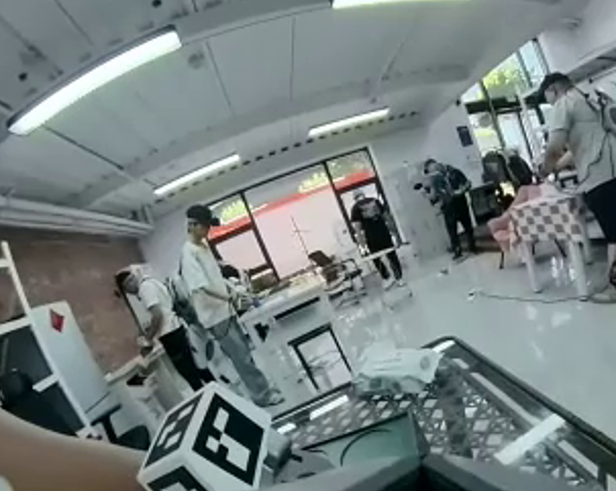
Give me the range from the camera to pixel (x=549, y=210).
1.63 m
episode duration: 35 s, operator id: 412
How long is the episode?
35 s
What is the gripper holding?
Nothing that can be clearly seen.
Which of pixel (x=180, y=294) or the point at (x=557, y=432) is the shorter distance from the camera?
The point at (x=557, y=432)
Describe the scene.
Several people are standing around a bright room with a shiny white floor, large windows and long ceiling lights, some of them at tables. On the left there is a brick wall, and on the right a table has a checkered cloth. In the foreground are a cube with black and white marker patterns and a dark-framed surface with a pale plastic-looking item on it.
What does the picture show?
A tilted wide-angle view of a bright room where several people stand near tables, with a black and white marker cube in the foreground.
